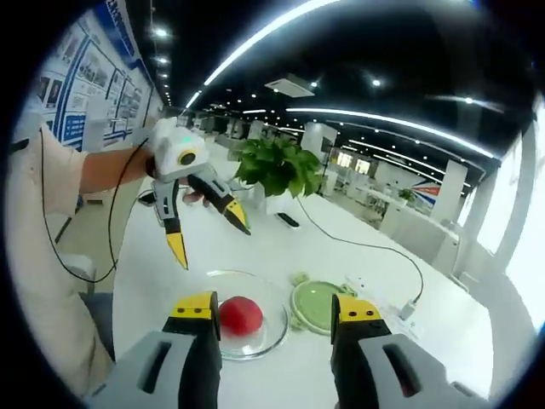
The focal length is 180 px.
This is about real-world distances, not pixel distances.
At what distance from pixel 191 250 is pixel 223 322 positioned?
0.761ft

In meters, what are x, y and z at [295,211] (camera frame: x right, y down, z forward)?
(0.060, 0.002, 0.900)

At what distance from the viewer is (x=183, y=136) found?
0.195 m

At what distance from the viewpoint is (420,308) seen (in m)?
0.388

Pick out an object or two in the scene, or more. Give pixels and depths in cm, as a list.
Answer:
- plant (277, 166): 61.8 cm
- tomato (241, 315): 23.5 cm
- lid (317, 307): 35.2 cm

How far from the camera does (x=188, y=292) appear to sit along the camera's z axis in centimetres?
28.9

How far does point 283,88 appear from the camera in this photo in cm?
362.8

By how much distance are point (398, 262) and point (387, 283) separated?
230 millimetres

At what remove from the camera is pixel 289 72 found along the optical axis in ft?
9.907

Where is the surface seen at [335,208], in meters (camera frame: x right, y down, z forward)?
(0.362, -0.020, 1.201)

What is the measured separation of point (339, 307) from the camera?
91mm

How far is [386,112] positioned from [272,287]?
448.8 cm

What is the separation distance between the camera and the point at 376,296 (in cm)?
42.2

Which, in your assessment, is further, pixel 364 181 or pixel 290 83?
pixel 364 181

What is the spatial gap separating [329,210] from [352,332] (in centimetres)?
108.5

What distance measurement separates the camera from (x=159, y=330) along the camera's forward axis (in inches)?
7.45

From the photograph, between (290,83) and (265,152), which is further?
(290,83)

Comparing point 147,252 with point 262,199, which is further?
point 262,199
